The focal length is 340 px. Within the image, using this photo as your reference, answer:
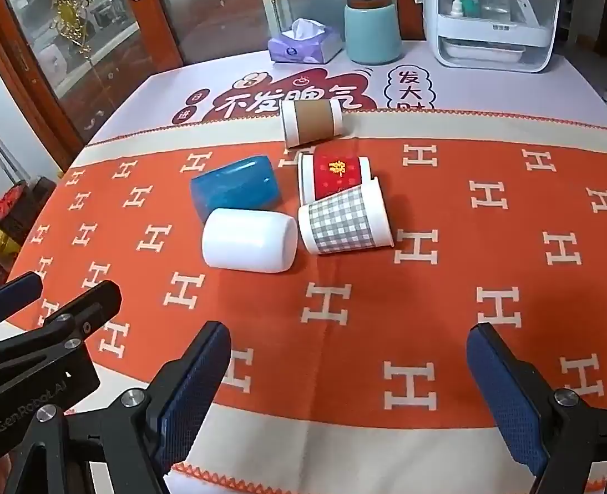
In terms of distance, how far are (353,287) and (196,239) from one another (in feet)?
0.723

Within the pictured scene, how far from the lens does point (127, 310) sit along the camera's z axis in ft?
1.314

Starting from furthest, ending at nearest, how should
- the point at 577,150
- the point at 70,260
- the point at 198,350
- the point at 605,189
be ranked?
the point at 70,260, the point at 577,150, the point at 605,189, the point at 198,350

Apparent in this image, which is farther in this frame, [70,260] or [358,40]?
[358,40]

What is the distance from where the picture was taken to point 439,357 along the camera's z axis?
289mm

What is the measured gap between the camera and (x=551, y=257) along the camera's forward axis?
12.23 inches

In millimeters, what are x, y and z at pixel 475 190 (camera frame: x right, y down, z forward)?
(214, -71, 386)

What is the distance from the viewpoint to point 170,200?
501 mm

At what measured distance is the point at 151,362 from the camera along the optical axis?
0.352 m

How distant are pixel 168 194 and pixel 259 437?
38.2cm

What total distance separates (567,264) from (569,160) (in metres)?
0.195

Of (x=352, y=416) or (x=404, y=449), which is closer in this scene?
(x=404, y=449)

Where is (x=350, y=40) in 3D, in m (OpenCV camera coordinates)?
(0.084, -0.419, 0.598)

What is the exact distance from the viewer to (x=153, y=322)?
382 mm

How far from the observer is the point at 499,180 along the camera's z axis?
38.7 cm

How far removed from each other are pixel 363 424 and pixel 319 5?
0.863 metres

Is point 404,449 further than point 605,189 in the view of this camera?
No

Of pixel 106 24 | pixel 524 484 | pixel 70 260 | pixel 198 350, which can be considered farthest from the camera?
pixel 106 24

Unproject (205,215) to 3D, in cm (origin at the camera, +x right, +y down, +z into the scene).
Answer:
(-12.4, -3.9, 41.6)

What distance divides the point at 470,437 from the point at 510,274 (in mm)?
177

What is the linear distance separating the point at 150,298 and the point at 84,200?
0.332m

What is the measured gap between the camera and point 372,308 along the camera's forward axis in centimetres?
33.4

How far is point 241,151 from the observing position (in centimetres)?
52.8
